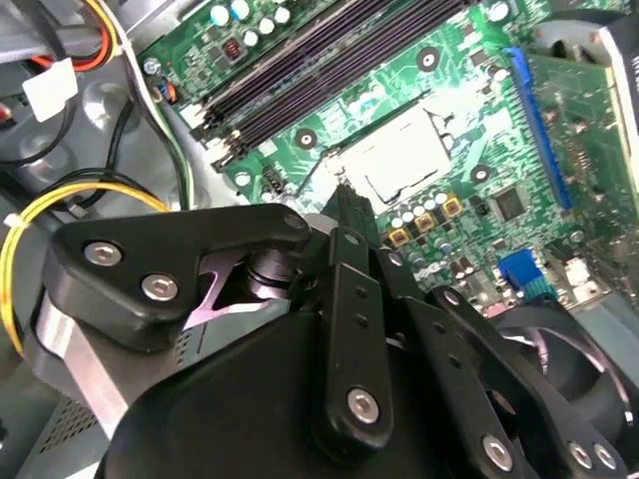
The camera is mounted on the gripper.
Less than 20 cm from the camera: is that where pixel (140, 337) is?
Yep
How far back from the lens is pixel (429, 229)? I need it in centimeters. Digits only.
25.3
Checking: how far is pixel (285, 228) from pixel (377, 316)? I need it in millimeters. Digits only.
38
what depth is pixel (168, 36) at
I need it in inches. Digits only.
7.5
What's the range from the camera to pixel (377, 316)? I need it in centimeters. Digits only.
8.7
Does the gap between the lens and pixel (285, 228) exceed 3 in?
Yep
